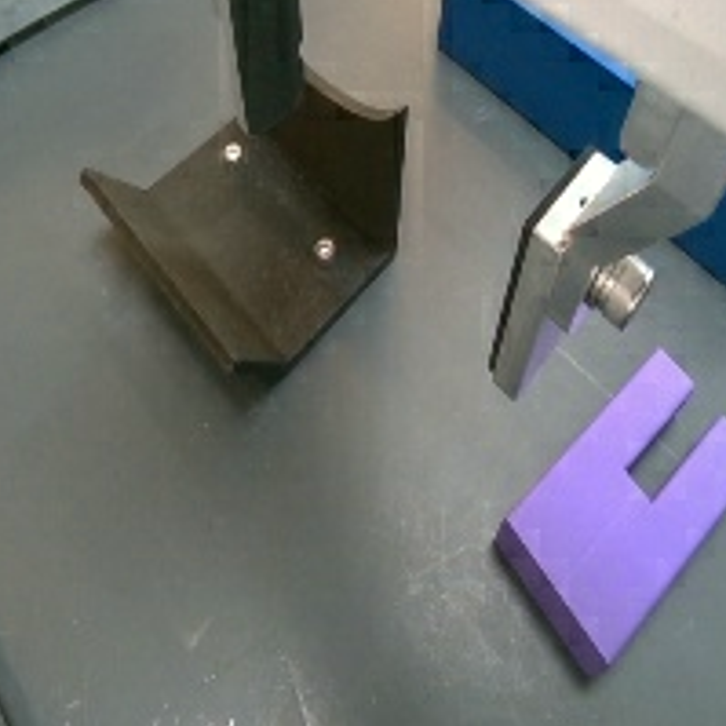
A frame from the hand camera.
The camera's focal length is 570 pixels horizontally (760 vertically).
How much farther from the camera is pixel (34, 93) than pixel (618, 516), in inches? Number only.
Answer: 4.9
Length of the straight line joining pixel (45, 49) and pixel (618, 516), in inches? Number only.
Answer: 15.8
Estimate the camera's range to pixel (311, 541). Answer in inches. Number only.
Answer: 9.5
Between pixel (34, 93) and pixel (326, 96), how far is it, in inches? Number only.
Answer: 8.4
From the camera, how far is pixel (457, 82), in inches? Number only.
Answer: 14.3
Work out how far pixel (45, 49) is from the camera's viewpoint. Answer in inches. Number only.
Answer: 14.5
